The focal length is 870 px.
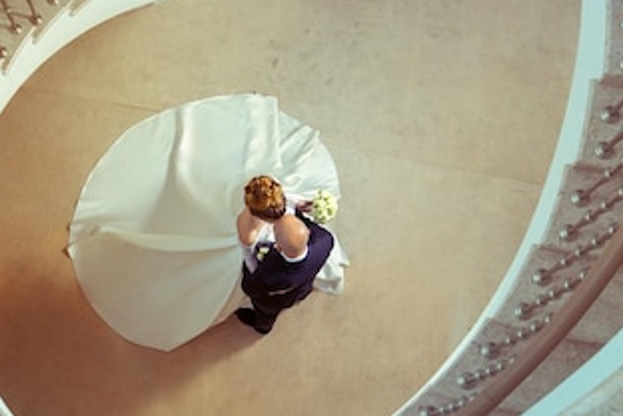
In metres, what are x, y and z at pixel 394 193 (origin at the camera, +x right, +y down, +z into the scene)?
(0.57, -0.10, 6.18)

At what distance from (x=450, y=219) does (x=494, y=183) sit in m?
0.42

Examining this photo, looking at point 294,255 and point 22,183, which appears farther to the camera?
point 22,183

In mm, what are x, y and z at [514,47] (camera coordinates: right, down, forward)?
(1469, -1171, 6550)

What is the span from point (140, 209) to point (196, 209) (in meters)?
0.39

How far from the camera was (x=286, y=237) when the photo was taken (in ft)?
15.0

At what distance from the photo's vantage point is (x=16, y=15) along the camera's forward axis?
5075mm

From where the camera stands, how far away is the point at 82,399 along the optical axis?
5.55 meters

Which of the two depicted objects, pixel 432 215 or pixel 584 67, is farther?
pixel 432 215

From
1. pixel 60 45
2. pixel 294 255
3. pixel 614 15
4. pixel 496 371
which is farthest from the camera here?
pixel 60 45

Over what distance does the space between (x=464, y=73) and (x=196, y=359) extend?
281 cm

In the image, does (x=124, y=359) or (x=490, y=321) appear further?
(x=124, y=359)

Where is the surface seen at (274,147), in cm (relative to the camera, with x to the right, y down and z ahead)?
(-26, -42, 605)

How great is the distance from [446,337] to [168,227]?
2.00 m

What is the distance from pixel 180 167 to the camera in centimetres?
595

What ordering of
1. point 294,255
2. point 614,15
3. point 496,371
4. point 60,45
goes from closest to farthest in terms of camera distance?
point 496,371
point 614,15
point 294,255
point 60,45

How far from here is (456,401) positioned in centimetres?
348

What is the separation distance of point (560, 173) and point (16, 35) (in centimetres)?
307

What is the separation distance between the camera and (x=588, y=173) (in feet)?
12.6

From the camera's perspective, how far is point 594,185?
12.2 feet

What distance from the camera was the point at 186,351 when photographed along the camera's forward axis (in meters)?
5.74

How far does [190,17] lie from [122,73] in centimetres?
65

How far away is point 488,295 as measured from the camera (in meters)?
6.01
